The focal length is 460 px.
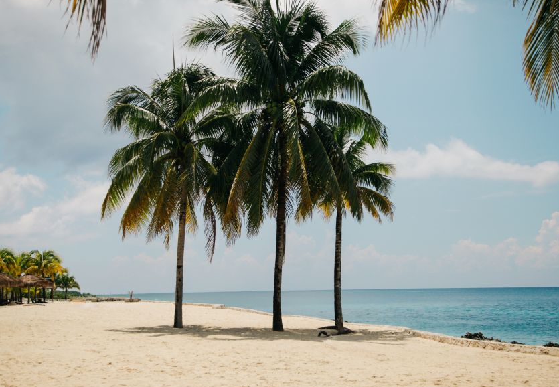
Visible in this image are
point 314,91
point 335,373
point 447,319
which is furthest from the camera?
point 447,319

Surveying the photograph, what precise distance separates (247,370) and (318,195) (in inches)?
365

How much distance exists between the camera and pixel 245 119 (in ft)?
56.7

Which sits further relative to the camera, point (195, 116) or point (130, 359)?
point (195, 116)

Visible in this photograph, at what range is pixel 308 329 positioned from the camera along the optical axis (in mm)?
18133

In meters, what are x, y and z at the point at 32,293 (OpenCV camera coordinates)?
(-31.19, 12.63, 59.28)

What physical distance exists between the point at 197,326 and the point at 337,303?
18.0ft

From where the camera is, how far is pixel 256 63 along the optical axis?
50.7ft

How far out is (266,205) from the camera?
1703 cm

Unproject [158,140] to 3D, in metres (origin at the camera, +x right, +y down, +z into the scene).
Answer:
(-4.30, -1.91, 16.64)

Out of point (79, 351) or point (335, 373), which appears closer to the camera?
point (335, 373)

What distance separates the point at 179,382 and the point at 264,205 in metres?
9.20

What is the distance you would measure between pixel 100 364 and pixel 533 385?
330 inches

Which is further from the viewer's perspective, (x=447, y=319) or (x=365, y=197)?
(x=447, y=319)

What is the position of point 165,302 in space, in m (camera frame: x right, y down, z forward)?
(-9.83, 9.46, 40.32)

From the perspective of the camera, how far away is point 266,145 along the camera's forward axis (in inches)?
612

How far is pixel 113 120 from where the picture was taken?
17214 mm

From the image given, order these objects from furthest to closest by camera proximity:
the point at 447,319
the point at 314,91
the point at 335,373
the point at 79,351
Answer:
the point at 447,319 > the point at 314,91 > the point at 79,351 > the point at 335,373

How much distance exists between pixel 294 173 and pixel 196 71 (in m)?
6.90

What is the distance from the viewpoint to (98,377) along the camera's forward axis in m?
8.33

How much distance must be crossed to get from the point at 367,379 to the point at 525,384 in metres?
2.94

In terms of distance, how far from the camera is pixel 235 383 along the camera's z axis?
320 inches

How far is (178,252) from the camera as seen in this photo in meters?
17.3
